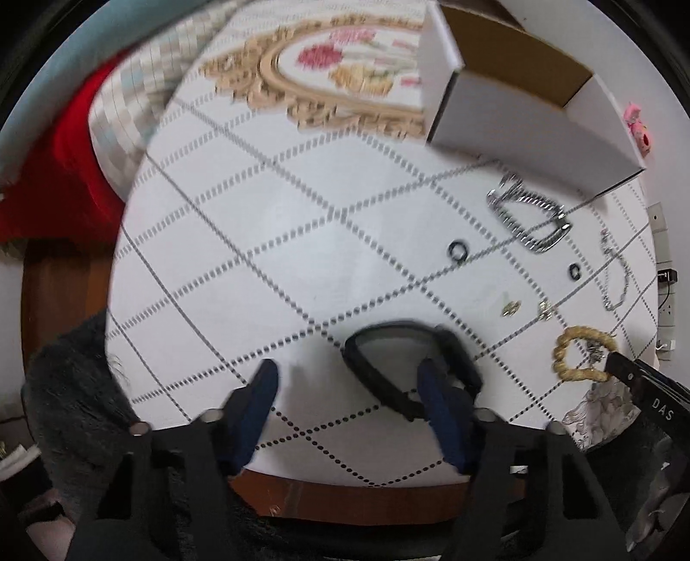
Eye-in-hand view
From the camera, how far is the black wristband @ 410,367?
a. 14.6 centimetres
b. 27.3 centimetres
a
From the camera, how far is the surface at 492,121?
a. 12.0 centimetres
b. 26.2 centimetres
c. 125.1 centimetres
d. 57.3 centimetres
a
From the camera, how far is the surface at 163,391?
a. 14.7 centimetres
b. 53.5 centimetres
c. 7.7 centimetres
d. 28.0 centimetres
a
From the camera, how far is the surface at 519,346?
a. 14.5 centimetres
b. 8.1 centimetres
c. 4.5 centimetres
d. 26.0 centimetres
a
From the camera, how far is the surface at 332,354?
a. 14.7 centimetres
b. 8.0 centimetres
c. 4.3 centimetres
a
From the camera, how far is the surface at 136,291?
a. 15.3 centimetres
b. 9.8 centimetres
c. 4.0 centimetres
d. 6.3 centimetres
a
